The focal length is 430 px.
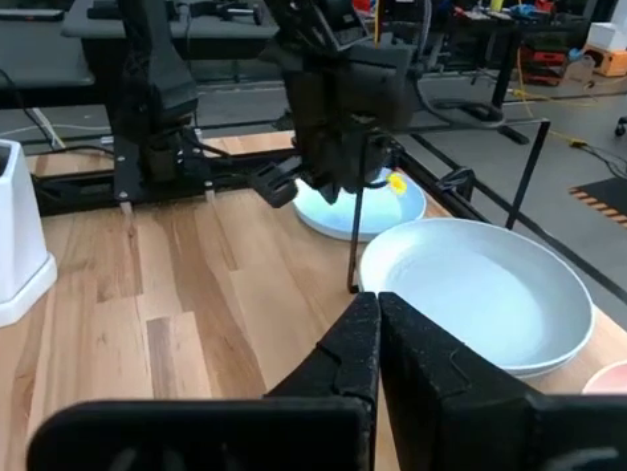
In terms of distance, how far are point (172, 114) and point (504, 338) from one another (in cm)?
43.9

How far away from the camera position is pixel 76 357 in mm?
387

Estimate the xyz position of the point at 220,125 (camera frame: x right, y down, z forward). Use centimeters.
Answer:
(-57.9, -69.6, 276.8)

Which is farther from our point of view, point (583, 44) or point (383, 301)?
point (583, 44)

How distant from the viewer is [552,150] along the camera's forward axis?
274.3cm

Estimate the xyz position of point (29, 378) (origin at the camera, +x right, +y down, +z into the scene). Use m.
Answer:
(-0.233, 0.118, 0.369)

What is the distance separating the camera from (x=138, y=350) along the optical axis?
0.394m

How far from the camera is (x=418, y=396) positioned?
7.1 centimetres

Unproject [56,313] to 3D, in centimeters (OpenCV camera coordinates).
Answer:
(-24.5, 7.5, 42.8)

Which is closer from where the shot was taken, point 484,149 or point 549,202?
point 549,202

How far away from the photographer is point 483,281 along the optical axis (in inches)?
15.29

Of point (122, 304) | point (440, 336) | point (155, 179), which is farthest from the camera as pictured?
point (155, 179)

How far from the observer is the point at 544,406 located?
0.035m

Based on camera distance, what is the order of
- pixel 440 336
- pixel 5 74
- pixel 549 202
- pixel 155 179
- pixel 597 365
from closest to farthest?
pixel 440 336, pixel 597 365, pixel 155 179, pixel 5 74, pixel 549 202

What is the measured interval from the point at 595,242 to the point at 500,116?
1.483 meters

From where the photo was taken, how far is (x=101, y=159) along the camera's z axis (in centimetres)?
67.0

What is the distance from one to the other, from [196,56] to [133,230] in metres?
0.459

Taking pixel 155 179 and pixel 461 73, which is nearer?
pixel 155 179

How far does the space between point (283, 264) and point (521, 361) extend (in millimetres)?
269

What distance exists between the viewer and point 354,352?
0.234 ft

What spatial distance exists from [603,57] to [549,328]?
4.966m

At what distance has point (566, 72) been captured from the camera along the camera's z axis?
13.327 feet

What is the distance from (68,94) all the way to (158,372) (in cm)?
63.5
